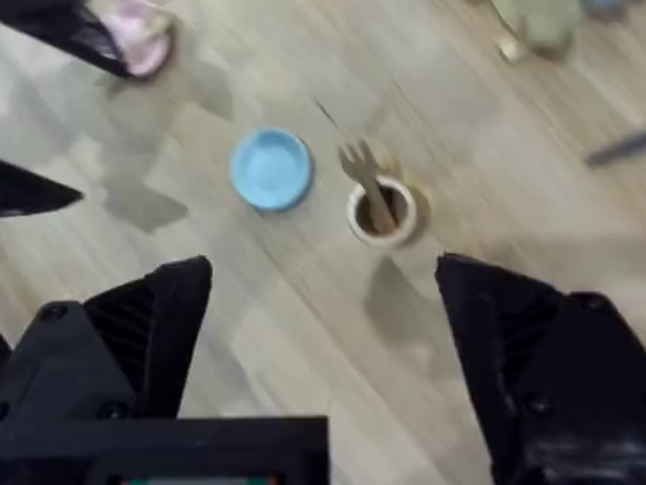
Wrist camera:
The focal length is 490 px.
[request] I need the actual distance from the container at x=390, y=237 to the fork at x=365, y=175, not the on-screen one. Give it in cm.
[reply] About 5.5cm apart.
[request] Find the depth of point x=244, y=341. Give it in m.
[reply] I'd say 0.498m.
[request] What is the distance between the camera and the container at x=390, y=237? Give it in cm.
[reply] 39.9cm, roughly.
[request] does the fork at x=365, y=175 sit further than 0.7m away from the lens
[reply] no
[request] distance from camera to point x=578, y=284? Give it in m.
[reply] Close to 0.419m.
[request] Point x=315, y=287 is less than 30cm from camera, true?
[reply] no
